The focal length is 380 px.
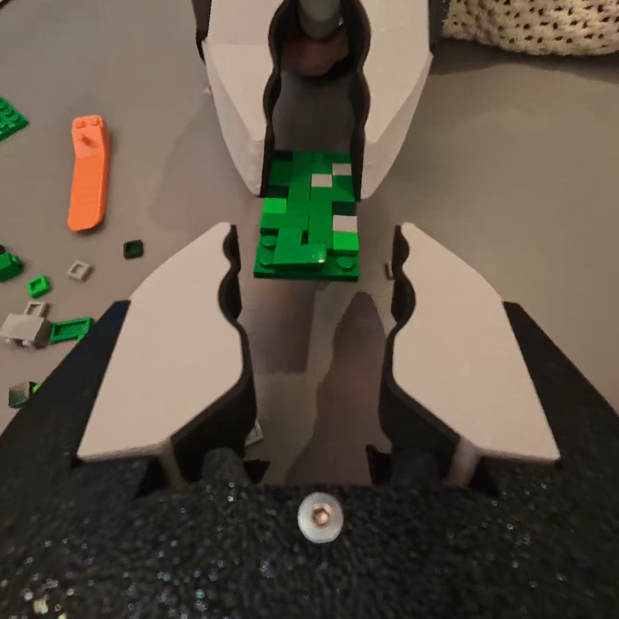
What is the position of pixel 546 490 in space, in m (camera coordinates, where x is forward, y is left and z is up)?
(0.060, -0.035, -0.026)

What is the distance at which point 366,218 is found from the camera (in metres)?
0.183

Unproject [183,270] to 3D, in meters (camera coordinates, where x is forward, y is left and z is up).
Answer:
(0.102, 0.034, 0.012)

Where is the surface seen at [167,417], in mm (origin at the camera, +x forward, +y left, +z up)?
(70, 25, -17)

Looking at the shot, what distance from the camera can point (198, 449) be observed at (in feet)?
0.232

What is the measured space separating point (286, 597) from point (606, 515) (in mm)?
45

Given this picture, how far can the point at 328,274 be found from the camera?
114 millimetres

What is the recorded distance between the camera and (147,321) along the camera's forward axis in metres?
0.087

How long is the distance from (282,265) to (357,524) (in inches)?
2.84

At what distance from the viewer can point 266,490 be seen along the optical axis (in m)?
0.057

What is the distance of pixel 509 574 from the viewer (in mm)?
50

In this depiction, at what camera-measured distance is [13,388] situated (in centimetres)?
15.8

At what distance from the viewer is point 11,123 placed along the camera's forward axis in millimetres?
210

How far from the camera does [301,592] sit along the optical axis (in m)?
0.049
